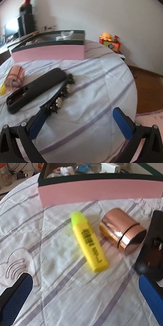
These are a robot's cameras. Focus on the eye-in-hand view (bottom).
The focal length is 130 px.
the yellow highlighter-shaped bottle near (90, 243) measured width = 2.6 cm
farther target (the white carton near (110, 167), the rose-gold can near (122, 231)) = the white carton
